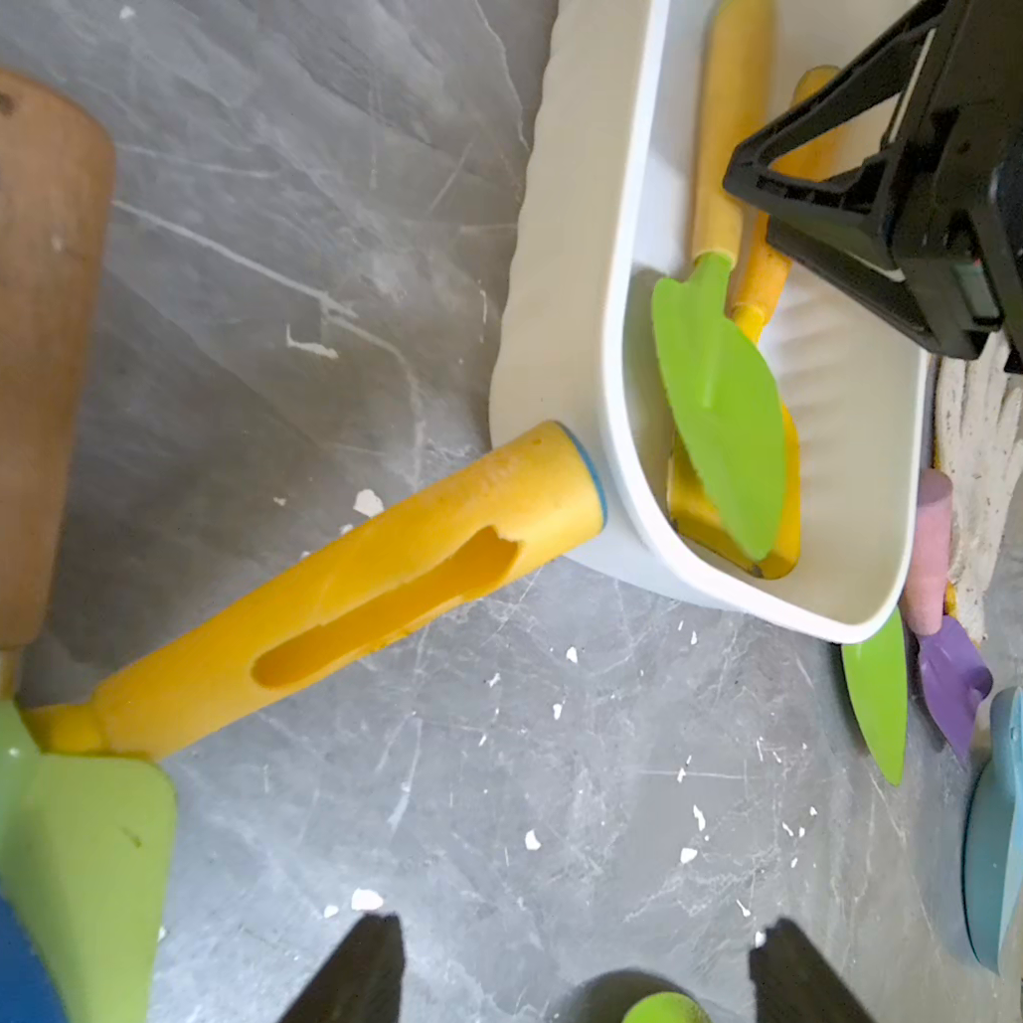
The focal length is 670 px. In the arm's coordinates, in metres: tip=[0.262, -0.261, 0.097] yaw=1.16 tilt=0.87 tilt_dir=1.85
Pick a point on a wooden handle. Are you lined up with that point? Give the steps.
Wooden handle: at (13, 188)
Where the gripper would land if lowered vertically: (309, 811)
Error right in the image ~ -0.060 m
Error up in the image ~ 0.104 m
Image right, in the arm's axes = (cos(yaw), sin(yaw)) = (cos(1.16), sin(1.16)) = (0.399, 0.917)
Image up, in the arm's axes = (-sin(yaw), cos(yaw)) = (-0.917, 0.399)
Move = error right * image right + error up * image up = -0.060 * (0.399, 0.917) + 0.104 * (-0.917, 0.399) = (-0.119, -0.014) m
Goal = tip + move = (0.262, -0.261) + (-0.119, -0.014) = (0.143, -0.275) m
Length of the move = sqrt((-0.119)**2 + (-0.014)**2) = 0.120 m
Lined up (within 0.02 m)? 0.120 >= 0.02, so no
